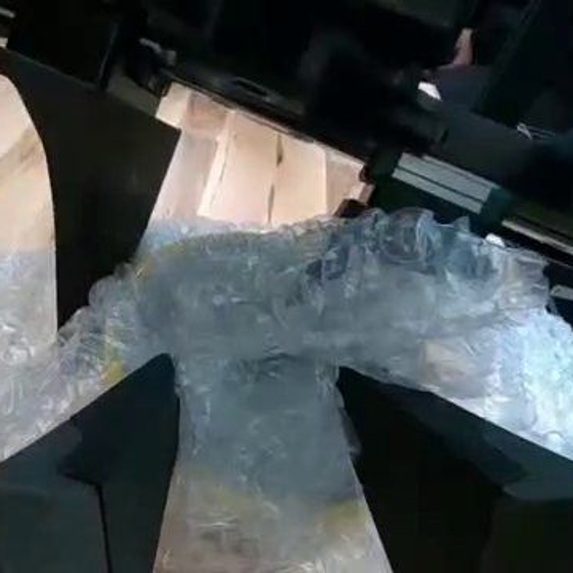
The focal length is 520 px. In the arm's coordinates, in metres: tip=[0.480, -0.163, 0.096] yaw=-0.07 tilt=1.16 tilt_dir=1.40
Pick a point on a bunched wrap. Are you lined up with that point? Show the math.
Bunched wrap: at (252, 382)
Going straight down, the gripper lands at: (263, 383)
Error right in the image ≈ -0.004 m
Error up in the image ≈ -0.005 m
Image right, in the arm's axes = (cos(yaw), sin(yaw)) = (cos(-0.07), sin(-0.07)) = (0.998, -0.070)
Image up, in the arm's axes = (-sin(yaw), cos(yaw)) = (0.070, 0.998)
Move = error right * image right + error up * image up = -0.004 * (0.998, -0.070) + (-0.005) * (0.070, 0.998) = (-0.004, -0.005) m
New position = tip + move = (0.480, -0.163) + (-0.004, -0.005) = (0.476, -0.168) m
Length of the move = sqrt((-0.004)^2 + (-0.005)^2) = 0.006 m
Lined up (within 0.02 m)? 0.006 < 0.02, so yes
